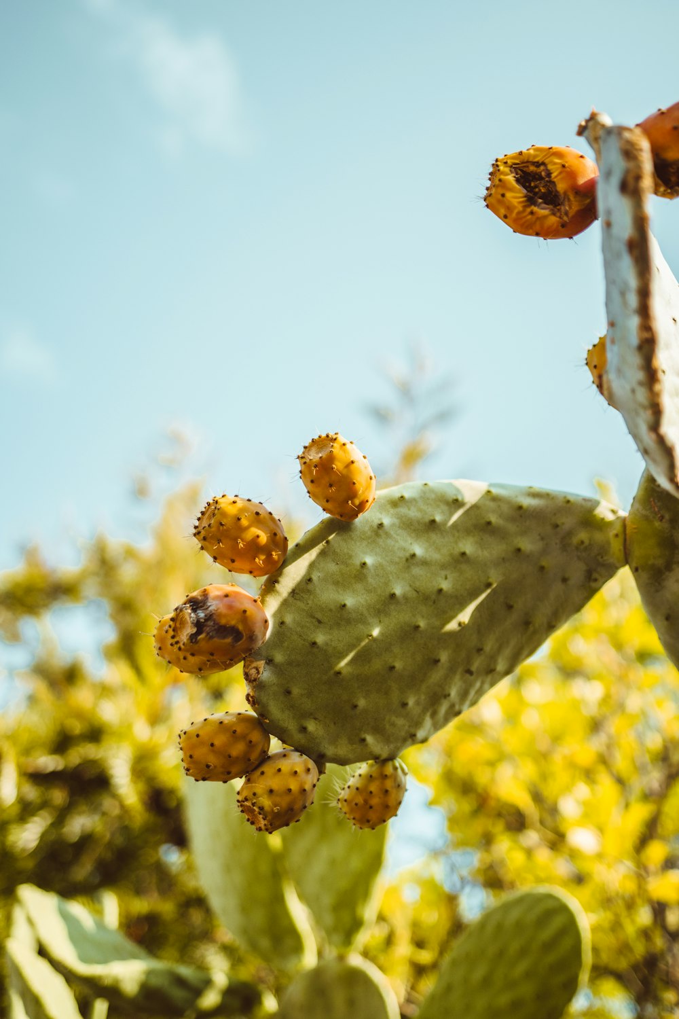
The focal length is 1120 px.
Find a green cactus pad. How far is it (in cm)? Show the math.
Location: (421, 609)
Edges: (254, 707), (608, 505)
Span in the image = sqrt((608 - 254)^2 + (707 - 505)^2) = 408 px
Real span: about 27.7 cm
Depth = focal length * real span / span in the image = 1120 * 27.7 / 408 = 76.0 cm
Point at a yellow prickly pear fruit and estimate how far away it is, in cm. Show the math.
Location: (212, 629)
Edges: (158, 651), (263, 609)
Span in the image = sqrt((263 - 158)^2 + (651 - 609)^2) = 113 px
Real span: about 7.0 cm
Depth = focal length * real span / span in the image = 1120 * 7.0 / 113 = 69.4 cm
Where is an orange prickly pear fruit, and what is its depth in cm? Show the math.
Location: (544, 191)
Edges: (487, 187), (595, 195)
Span in the image = sqrt((595 - 487)^2 + (195 - 187)^2) = 108 px
Real span: about 6.8 cm
Depth = focal length * real span / span in the image = 1120 * 6.8 / 108 = 70.5 cm
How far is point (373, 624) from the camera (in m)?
0.743
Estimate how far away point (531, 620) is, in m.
0.791
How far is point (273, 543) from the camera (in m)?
0.722
